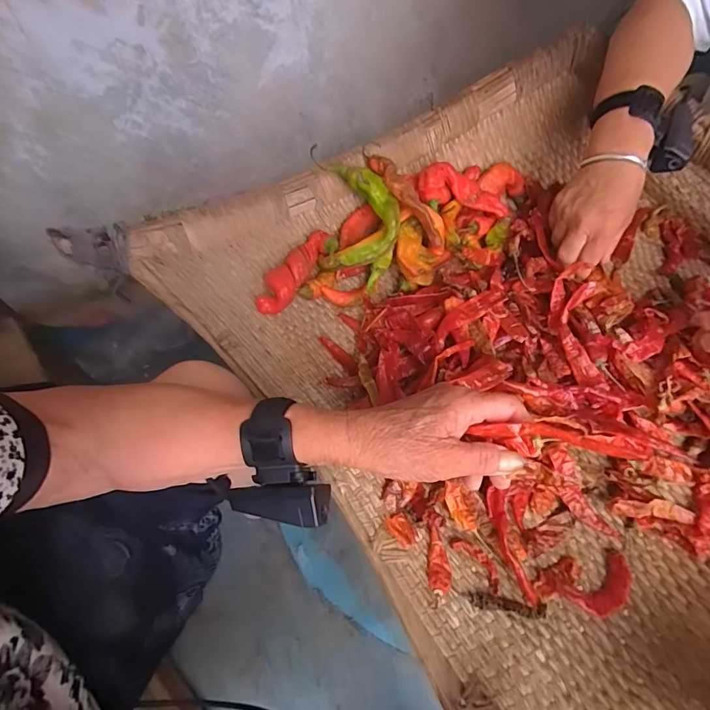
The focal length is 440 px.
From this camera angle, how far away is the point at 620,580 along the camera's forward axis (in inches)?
13.87

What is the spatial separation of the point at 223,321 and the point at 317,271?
123 mm

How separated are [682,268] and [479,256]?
246 mm

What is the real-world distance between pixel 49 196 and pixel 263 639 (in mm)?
747

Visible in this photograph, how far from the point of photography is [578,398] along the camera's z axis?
423mm

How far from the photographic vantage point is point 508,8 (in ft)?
3.257

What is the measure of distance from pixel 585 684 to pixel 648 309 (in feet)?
1.126

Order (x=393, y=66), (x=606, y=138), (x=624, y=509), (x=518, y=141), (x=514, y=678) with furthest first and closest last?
1. (x=393, y=66)
2. (x=518, y=141)
3. (x=606, y=138)
4. (x=624, y=509)
5. (x=514, y=678)

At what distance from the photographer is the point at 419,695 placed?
0.632 meters

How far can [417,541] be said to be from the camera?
1.195 ft

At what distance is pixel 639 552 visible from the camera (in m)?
0.373

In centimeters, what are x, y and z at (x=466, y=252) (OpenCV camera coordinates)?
(12.2, -11.2, 48.3)

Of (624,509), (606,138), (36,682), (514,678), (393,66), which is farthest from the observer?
(393,66)

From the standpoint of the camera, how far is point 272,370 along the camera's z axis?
43.7 centimetres

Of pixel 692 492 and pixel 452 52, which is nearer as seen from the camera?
pixel 692 492

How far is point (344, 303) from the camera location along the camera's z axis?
494 millimetres

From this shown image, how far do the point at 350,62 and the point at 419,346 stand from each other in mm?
679

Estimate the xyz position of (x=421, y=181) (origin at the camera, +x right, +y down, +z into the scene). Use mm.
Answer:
(76, -197, 503)

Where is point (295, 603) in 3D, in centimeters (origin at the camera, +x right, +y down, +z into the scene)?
(-9.3, 39.0, 69.5)

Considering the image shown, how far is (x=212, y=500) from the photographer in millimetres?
399

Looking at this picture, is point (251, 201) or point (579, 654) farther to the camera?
point (251, 201)

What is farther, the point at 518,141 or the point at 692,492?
the point at 518,141

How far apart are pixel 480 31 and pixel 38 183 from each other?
932mm
